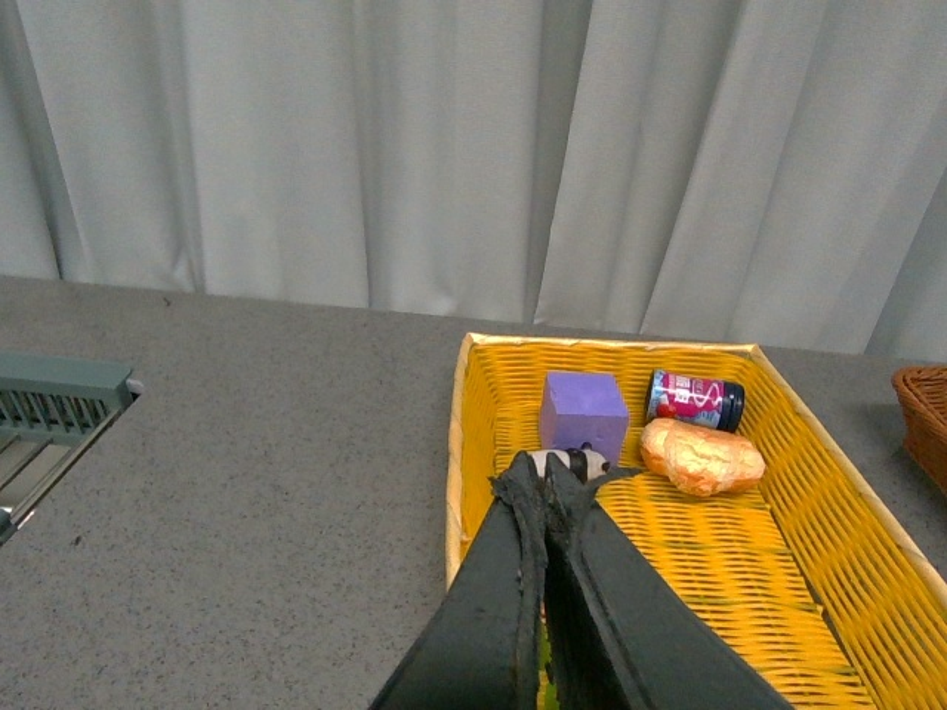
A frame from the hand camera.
> Which side border of the image, right or left, has more space between it and the brown basket @ (919, 385)? Answer in JSON.
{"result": "left"}
> If the frame stays fixed, which way must the picture move to put the brown basket @ (919, 385) in the centre, right or left? Answer in JSON.
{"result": "left"}
